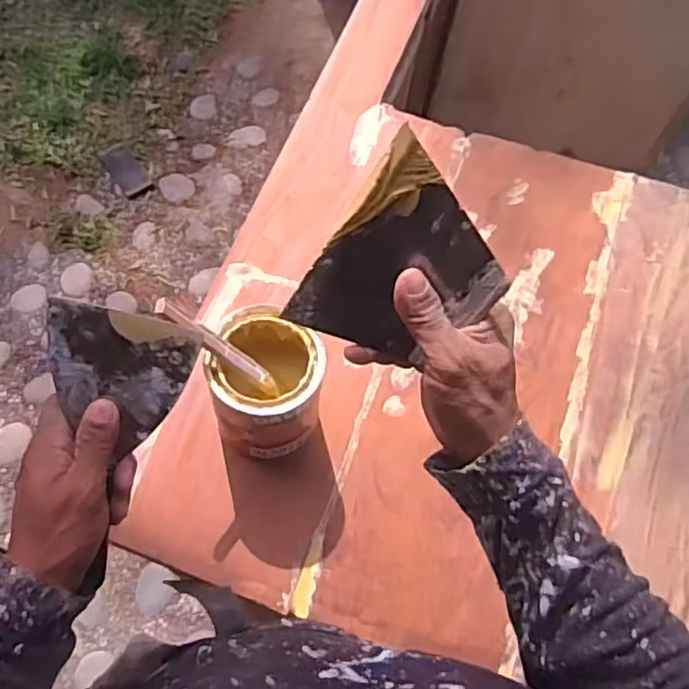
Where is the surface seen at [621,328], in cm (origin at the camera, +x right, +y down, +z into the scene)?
(31.2, -1.6, 78.6)

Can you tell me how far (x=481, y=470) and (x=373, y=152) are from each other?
23.36 inches

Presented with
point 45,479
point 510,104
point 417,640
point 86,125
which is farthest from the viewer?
point 86,125

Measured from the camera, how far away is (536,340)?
0.767 metres

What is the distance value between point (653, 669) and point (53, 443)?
0.378 meters

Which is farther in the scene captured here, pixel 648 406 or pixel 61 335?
pixel 648 406

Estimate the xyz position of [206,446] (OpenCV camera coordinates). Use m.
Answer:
(-0.146, 0.108, 0.662)

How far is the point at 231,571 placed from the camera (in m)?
0.604

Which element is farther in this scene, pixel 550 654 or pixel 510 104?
pixel 510 104

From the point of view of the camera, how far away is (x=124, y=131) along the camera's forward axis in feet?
7.151

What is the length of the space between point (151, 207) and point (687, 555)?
5.895ft

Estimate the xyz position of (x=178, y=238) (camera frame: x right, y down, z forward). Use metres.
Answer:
(-0.529, -0.333, 1.996)

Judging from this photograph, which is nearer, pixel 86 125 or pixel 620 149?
pixel 620 149

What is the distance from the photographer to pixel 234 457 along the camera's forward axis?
660 millimetres

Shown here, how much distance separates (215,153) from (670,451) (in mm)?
1818

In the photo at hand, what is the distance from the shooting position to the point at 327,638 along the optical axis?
1.487 feet

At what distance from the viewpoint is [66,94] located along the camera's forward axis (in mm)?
2245

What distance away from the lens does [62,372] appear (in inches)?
15.65

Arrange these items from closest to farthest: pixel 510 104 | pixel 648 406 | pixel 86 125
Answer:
pixel 648 406 < pixel 510 104 < pixel 86 125

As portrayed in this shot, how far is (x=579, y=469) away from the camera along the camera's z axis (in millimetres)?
700

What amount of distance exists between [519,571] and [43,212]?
199.7 cm

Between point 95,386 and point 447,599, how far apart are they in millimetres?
408

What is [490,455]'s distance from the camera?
1.289 feet
